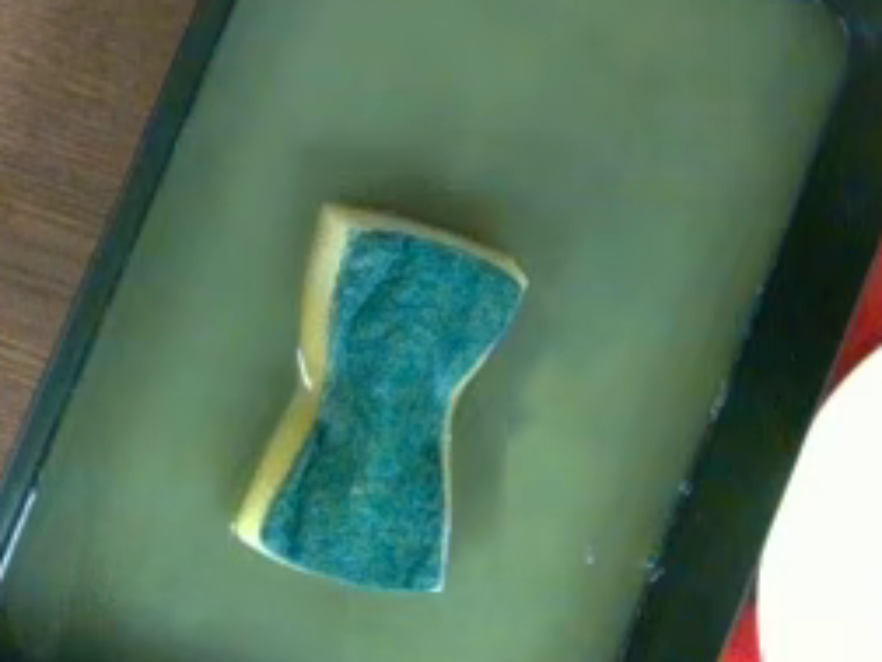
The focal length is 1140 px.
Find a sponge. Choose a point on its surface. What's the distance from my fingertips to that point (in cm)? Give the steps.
Where the fingertips would meet: at (331, 590), depth ≈ 9.5 cm
Sponge: at (414, 292), depth ≈ 28.9 cm
Forward = object depth - fingertip depth = 28.9 - 9.5 = 19.4 cm
Right of the fingertips ≈ 1.9 cm
Down from the fingertips ≈ -0.7 cm
Distance = √(forward² + right² + down²) = √(19.4² + 1.9² + (-0.7)²) = 19.5 cm
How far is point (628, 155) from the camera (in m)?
0.326
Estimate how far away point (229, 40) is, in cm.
31.0
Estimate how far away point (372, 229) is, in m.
0.288
